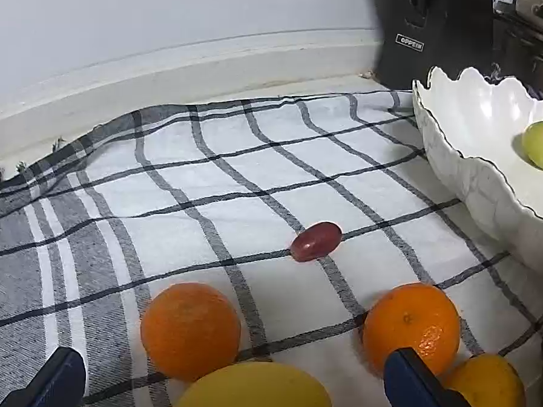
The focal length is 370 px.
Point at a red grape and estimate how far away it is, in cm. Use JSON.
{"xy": [316, 242], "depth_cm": 21.5}
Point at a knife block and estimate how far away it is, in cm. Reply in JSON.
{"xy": [436, 11], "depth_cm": 31.0}
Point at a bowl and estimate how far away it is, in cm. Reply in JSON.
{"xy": [481, 174], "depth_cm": 17.6}
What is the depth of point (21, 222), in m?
0.26
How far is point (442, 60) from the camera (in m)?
0.34
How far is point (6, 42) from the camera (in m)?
0.27
